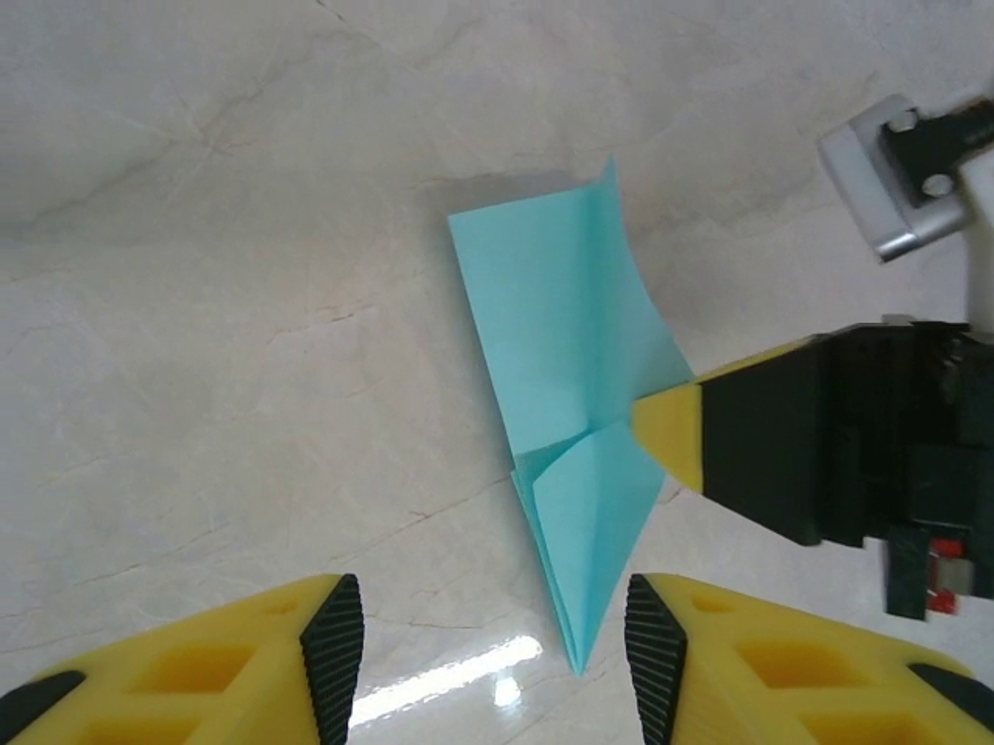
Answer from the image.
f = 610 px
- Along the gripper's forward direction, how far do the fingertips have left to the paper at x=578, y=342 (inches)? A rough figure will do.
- 7 inches.
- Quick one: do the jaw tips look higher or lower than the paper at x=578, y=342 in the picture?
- Lower.
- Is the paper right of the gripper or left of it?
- Right.
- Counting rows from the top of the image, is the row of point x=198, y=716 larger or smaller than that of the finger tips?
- Larger.
